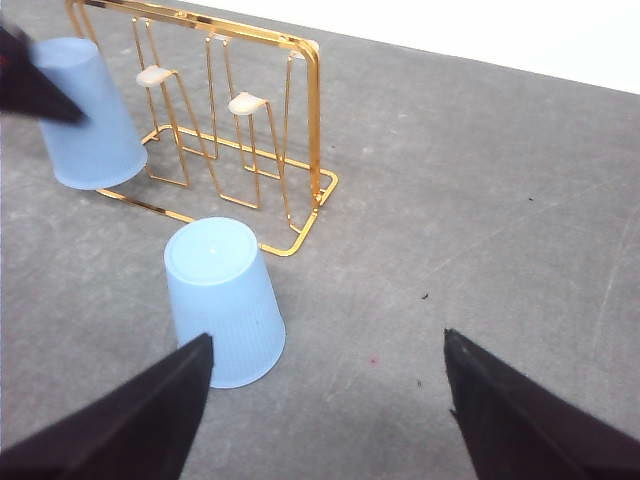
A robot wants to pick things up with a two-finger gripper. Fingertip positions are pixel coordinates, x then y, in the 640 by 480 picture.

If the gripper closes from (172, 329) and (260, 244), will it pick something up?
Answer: Yes

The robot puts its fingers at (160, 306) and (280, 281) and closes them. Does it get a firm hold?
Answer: Yes

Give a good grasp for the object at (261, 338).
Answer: [[155, 305], [282, 271]]

